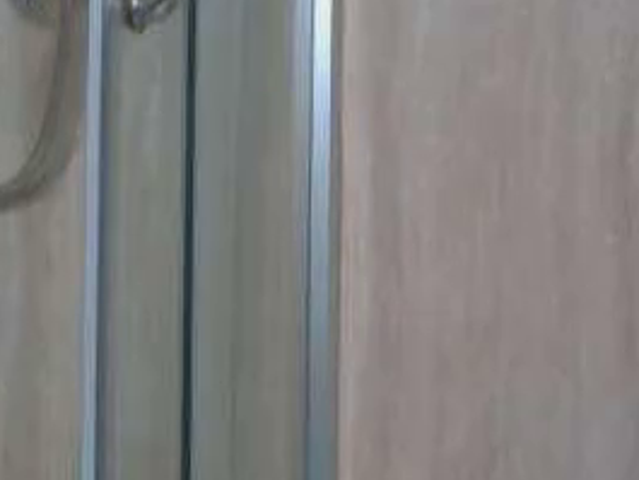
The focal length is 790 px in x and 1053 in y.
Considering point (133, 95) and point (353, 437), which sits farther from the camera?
point (353, 437)

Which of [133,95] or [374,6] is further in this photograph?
[374,6]

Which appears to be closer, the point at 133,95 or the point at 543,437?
the point at 133,95

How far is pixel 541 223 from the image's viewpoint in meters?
0.892

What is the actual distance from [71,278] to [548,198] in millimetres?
556

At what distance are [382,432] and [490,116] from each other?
0.307m

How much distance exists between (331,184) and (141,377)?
0.424 metres

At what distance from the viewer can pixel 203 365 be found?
0.564m

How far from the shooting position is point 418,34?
3.138 feet

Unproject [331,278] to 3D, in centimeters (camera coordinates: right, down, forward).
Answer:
(1.5, 3.3, 89.4)

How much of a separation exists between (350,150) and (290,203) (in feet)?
0.372

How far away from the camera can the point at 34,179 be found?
101.4 cm

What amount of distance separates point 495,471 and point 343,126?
1.160 ft

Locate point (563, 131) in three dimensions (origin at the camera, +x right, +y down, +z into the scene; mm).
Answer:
(287, -99, 903)

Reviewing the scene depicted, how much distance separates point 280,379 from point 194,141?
0.299m

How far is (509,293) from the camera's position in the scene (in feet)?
2.906

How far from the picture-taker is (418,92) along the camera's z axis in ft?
3.100

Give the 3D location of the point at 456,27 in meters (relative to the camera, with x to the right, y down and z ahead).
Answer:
(0.166, -0.193, 0.948)

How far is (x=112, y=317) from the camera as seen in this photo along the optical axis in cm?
50.4

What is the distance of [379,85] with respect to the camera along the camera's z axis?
3.136 feet

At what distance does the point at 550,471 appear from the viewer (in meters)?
0.845
